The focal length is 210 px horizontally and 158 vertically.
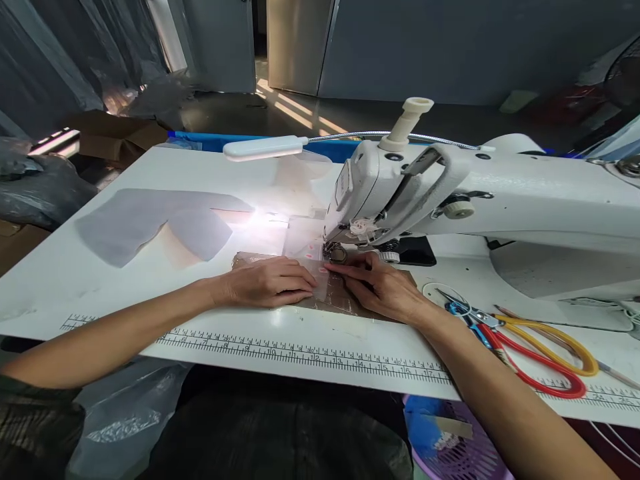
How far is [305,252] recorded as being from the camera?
34.1 cm

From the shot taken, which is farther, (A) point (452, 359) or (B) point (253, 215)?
(B) point (253, 215)

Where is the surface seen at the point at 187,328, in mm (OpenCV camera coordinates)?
(-163, 148, 235)

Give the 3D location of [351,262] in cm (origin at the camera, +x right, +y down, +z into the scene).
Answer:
(4.5, 4.6, 33.7)

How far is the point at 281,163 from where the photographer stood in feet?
1.532

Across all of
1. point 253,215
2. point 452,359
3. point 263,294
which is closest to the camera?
point 263,294

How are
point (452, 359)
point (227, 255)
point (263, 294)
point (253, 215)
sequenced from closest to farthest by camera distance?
point (263, 294) < point (452, 359) < point (227, 255) < point (253, 215)

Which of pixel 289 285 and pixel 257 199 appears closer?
pixel 289 285

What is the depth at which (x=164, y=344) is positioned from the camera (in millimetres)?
220

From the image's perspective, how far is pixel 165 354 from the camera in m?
0.212

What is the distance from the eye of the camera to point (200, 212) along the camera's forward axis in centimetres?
34.6

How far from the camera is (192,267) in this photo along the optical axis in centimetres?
28.5

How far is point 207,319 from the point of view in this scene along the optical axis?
0.247 metres

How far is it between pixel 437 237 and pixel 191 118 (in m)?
3.944

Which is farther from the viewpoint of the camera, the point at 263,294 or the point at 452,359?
the point at 452,359

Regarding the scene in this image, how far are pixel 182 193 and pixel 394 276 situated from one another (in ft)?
1.365

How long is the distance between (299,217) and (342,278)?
0.159 meters

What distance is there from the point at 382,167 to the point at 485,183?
0.068m

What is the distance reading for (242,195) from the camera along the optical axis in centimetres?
39.4

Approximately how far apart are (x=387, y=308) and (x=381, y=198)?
0.188 meters

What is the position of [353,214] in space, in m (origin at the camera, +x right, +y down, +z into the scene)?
(0.027, -0.028, 0.186)

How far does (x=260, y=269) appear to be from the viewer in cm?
24.1

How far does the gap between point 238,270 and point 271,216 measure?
0.165 m
